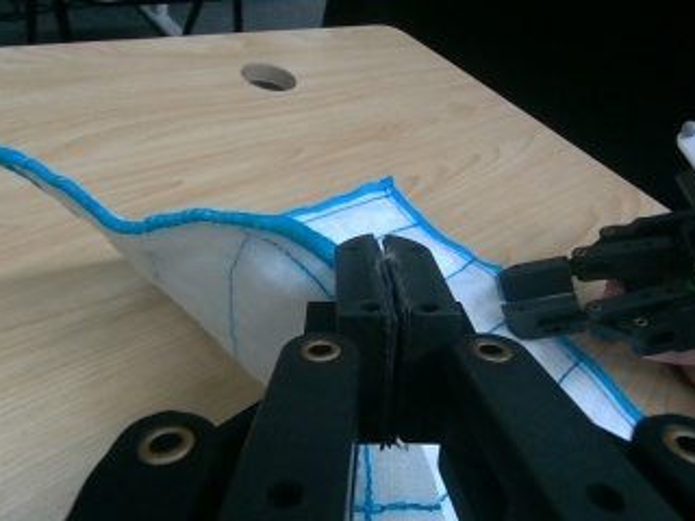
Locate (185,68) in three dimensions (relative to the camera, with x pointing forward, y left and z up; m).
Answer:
(0.396, 0.138, 0.163)

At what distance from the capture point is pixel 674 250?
25.0 cm

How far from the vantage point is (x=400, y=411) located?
0.274ft

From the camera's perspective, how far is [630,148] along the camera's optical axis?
632mm

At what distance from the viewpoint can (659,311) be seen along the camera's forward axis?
226mm

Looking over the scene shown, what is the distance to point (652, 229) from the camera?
26.4 cm

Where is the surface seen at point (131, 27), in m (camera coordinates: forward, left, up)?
(1.747, 0.816, 0.882)

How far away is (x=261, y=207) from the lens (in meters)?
0.30

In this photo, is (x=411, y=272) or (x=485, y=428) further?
(x=411, y=272)

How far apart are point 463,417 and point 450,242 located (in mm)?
255

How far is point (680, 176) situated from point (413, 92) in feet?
0.97

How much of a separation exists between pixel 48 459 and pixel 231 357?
0.08 m

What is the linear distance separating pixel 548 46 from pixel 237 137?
50.3cm

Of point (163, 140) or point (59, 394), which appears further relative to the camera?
point (163, 140)

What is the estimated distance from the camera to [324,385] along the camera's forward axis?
0.07 metres

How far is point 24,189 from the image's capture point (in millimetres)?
258

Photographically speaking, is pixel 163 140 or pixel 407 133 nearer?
pixel 163 140
